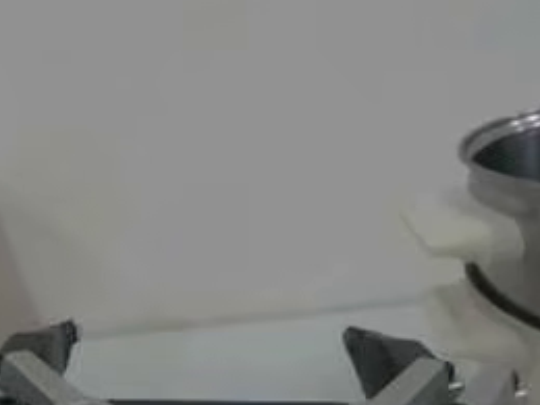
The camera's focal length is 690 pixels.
How far away from the viewer does the spot at (482, 67) sit? A rough figure will do.
68 centimetres.
So is the spot at (364, 320) further from the camera than 40 centimetres, would you say?
Yes.
Under 30 centimetres from the camera, the spot at (534, 356)?
No.
In this picture, how far from the camera is the spot at (354, 308)? A rough figure will do.
74 centimetres.
From where this photo was taken, how far away is the spot at (516, 335)? A rough figure will do.
37 centimetres.
